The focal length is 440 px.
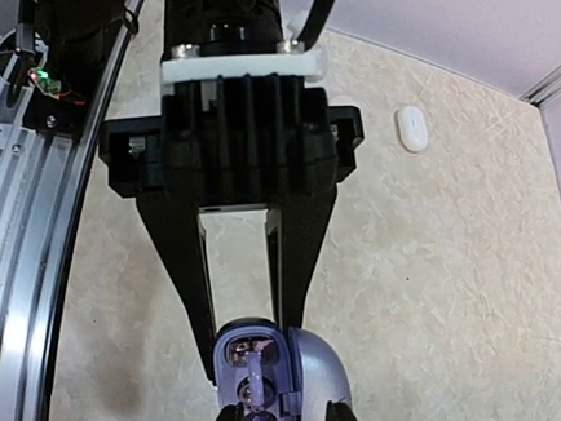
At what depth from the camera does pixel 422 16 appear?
620 mm

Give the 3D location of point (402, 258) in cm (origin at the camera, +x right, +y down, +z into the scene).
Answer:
(14.2, 5.7, 50.0)

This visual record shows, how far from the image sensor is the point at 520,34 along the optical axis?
0.624 metres

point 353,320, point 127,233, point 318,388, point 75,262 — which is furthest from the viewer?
point 353,320

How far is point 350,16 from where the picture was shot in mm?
633

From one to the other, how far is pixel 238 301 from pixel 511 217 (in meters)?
0.420

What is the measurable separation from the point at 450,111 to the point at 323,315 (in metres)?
0.376

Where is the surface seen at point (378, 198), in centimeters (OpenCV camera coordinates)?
(11.6, -1.4, 51.9)

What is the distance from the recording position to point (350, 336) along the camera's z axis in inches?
17.52

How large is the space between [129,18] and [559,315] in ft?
2.376

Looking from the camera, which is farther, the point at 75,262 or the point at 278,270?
the point at 75,262

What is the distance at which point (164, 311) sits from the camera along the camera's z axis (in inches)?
15.56

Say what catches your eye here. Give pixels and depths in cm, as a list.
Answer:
- white oval case (412, 127): 57.4 cm

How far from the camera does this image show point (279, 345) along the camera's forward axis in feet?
0.487

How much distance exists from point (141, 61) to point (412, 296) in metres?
0.418

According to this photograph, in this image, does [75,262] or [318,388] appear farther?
[75,262]

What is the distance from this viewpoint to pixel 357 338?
1.466ft

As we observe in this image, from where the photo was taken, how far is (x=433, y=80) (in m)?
0.634
